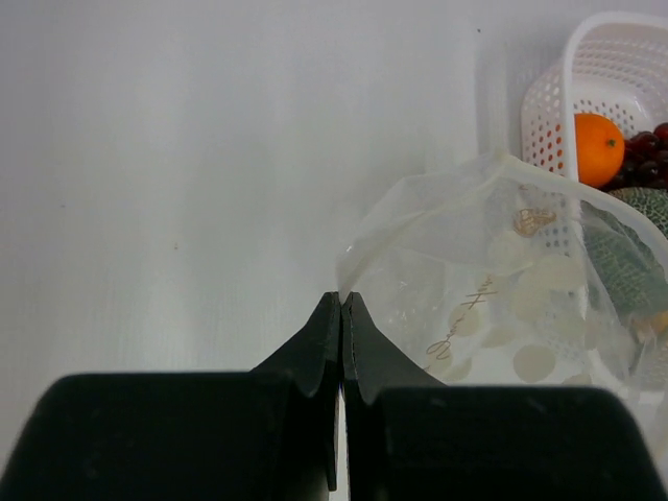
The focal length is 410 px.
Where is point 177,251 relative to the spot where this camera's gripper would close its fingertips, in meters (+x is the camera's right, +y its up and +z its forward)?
(-0.131, 0.019, 0.178)

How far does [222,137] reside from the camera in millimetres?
345

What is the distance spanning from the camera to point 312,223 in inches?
14.20

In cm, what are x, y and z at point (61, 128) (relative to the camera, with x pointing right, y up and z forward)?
(-21.4, 9.4, 31.0)

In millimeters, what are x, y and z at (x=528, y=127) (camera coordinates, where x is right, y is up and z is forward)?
(193, 126, 412)

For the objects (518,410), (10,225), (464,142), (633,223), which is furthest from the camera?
(464,142)

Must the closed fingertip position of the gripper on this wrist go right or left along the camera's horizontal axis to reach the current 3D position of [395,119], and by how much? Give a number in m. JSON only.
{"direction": "right", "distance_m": 0.053}

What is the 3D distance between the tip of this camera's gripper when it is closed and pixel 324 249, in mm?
214

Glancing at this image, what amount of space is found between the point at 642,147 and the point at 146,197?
477 mm

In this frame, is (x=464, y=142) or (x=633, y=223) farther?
(x=464, y=142)

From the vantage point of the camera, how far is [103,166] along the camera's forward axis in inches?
12.46

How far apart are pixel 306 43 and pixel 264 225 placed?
17.5 cm

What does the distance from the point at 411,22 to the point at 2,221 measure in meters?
0.398

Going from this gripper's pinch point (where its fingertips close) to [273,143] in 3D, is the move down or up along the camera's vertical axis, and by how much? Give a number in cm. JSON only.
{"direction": "up", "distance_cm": 11.4}

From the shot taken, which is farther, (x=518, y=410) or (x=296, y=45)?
(x=296, y=45)

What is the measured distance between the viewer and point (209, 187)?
13.31 inches

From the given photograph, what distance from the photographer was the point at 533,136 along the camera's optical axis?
0.401 metres

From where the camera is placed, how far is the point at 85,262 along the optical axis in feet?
1.008

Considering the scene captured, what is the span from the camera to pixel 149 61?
1.092 ft

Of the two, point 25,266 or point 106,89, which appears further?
point 106,89

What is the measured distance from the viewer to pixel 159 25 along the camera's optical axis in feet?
1.107

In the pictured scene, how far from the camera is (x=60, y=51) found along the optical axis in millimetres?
314

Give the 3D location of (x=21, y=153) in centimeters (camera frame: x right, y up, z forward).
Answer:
(-23.8, 7.3, 30.1)

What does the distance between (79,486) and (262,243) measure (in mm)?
322

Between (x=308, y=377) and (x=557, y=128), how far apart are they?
0.378m

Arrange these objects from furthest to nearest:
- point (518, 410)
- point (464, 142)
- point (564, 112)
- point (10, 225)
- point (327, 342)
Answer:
point (464, 142)
point (564, 112)
point (10, 225)
point (327, 342)
point (518, 410)
